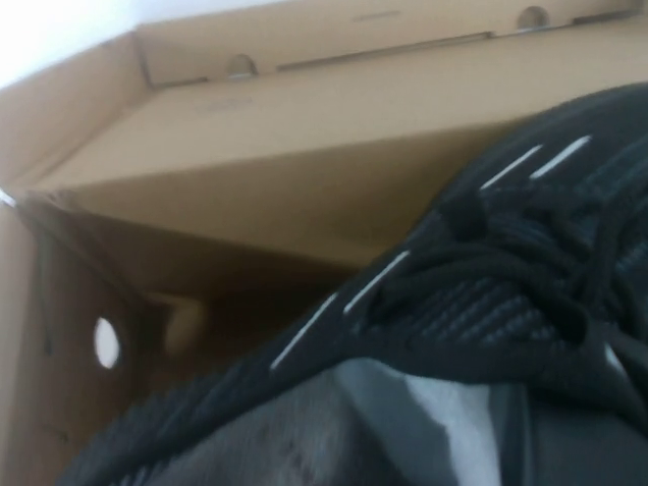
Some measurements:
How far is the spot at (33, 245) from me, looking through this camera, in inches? Depth: 10.0 inches.
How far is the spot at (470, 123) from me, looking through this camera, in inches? Depth: 9.3 inches.
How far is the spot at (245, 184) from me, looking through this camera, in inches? Depth: 10.0 inches.
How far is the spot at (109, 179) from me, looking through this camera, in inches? Depth: 9.8 inches.
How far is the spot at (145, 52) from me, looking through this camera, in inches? Depth: 16.3 inches.
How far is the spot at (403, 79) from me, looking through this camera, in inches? Depth: 12.8 inches.
